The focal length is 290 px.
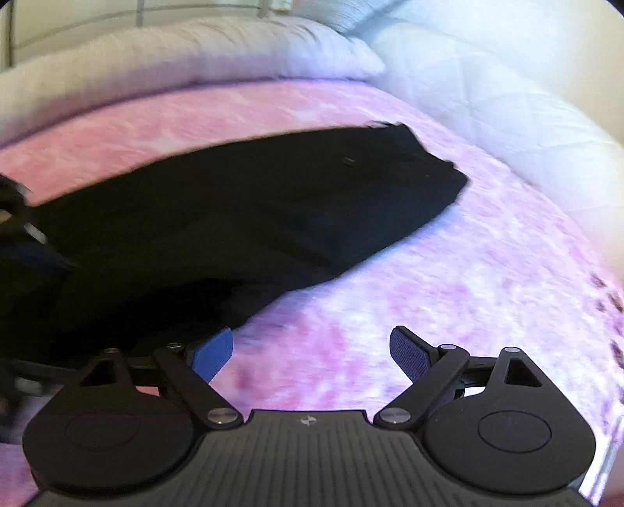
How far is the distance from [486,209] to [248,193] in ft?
1.120

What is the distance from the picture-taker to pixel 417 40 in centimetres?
64.5

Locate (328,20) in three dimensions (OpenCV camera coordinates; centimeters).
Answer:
(6.6, -78.1, 70.4)

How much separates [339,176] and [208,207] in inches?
5.22

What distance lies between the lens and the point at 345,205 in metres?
0.247

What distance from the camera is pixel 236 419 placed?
5.4cm

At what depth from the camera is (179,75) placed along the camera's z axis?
1.616 ft

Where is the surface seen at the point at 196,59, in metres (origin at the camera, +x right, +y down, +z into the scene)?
(-0.245, -0.437, 0.486)

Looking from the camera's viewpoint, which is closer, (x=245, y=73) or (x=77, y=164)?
(x=77, y=164)

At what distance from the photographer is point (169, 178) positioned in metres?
0.262

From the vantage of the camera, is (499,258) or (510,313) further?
(499,258)

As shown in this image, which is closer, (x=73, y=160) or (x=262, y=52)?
(x=73, y=160)

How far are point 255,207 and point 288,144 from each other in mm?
111

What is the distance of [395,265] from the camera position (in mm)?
256

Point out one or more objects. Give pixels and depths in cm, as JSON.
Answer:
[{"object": "pink bed cover", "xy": [449, 281], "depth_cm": 25.4}, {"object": "black trousers", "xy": [242, 218], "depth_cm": 23.3}]

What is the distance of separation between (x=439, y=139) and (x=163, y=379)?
63.2cm

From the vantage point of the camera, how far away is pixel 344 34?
69.1 centimetres

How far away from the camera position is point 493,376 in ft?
0.207
